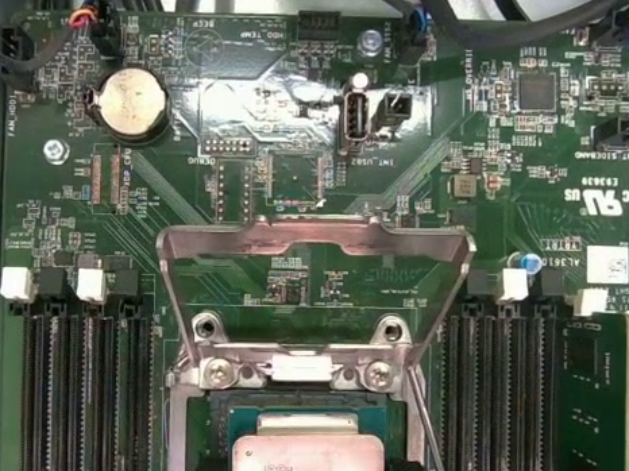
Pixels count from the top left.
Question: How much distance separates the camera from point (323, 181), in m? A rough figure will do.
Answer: 0.17 m

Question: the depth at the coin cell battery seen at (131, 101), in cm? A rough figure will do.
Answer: 16 cm

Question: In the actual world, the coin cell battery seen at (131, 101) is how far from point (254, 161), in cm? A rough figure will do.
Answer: 4 cm

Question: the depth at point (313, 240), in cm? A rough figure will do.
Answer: 16 cm

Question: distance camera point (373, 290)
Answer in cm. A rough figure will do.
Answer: 16 cm

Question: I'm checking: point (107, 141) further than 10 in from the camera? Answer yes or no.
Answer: no

